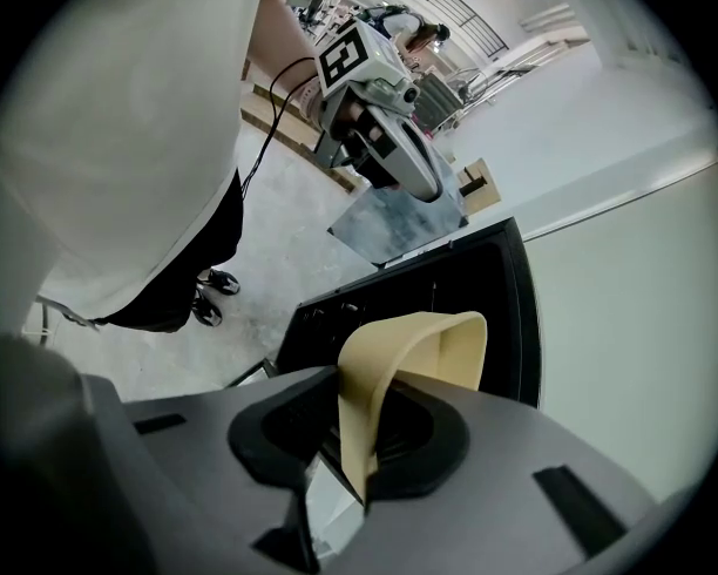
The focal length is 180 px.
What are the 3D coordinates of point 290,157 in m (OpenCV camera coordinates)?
(-0.555, -1.058, 1.187)

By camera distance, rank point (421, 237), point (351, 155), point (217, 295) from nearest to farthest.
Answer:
point (351, 155), point (217, 295), point (421, 237)

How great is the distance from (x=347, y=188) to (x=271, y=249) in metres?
0.887

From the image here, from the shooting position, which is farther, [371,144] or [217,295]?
[217,295]

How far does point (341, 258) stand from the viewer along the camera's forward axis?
4.233 feet

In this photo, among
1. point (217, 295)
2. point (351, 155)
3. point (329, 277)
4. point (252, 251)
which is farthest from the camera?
point (329, 277)

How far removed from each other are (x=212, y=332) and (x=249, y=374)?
0.295 meters

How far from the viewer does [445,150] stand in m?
1.462

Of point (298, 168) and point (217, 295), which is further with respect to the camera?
point (298, 168)

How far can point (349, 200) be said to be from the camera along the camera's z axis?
1.247 meters

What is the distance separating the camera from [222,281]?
0.768 metres

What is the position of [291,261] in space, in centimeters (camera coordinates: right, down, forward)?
(-42.9, -16.8, 107.5)

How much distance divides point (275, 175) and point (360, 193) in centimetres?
68.8

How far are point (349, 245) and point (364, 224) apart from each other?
10.76 inches

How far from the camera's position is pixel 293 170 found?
3.906 ft

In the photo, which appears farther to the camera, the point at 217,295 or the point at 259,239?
the point at 259,239

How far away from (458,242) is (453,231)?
79.4cm

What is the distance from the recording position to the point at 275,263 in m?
1.013

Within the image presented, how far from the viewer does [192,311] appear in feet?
2.249

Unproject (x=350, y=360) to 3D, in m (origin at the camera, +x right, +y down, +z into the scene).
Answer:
(-0.005, 0.045, 0.104)

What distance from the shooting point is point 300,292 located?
1069mm

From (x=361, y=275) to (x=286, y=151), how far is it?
120.9 cm

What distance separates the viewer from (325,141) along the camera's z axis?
175mm
